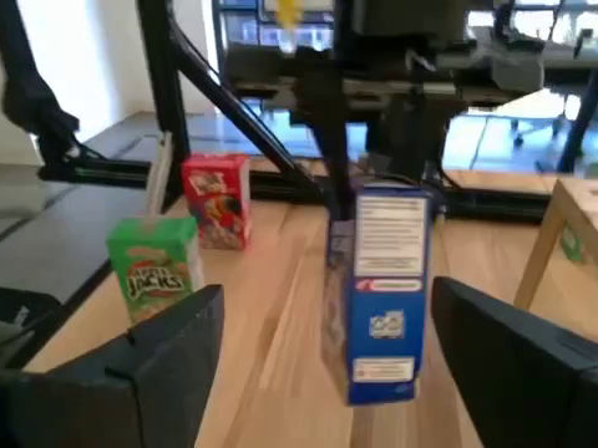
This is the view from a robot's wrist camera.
The depth of the spot at x=172, y=229 is 366 millimetres.
The spot at x=213, y=320 has a depth from the camera of 92 millimetres.
Depth comparison of the spot at x=346, y=289 and the spot at x=126, y=35: the farther is the spot at x=126, y=35.
By my estimate, the spot at x=91, y=31 is 3123 millimetres from the camera.
The distance separating the spot at x=346, y=289 and the spot at x=33, y=243 is roughly 2241 millimetres.
distance from the spot at x=91, y=31 to the spot at x=126, y=35 is roughly 265 millimetres
The depth at the spot at x=33, y=243 is 1997 millimetres.
